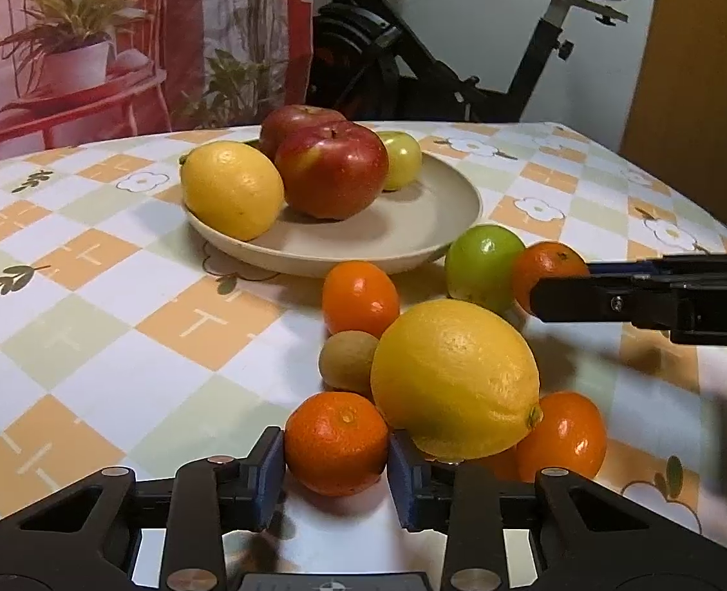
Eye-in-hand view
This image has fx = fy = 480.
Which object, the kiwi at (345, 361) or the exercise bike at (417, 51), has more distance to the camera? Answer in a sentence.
Of the two, the kiwi at (345, 361) and the exercise bike at (417, 51), the farther is the exercise bike.

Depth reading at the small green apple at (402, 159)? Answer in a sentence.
The small green apple at (402, 159) appears at a camera distance of 0.337m.

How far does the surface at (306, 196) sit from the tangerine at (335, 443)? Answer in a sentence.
Taking depth into account, the tangerine at (335, 443) and the surface at (306, 196) are 0.177m apart.

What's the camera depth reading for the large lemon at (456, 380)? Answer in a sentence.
The distance from the camera to the large lemon at (456, 380) is 0.138m.

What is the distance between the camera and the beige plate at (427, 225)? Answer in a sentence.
The range from the camera to the beige plate at (427, 225) is 0.318m.

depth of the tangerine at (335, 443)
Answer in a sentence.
The camera is separated from the tangerine at (335, 443) by 0.136m.

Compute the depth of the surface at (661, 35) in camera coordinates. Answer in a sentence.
The surface at (661, 35) appears at a camera distance of 0.651m.

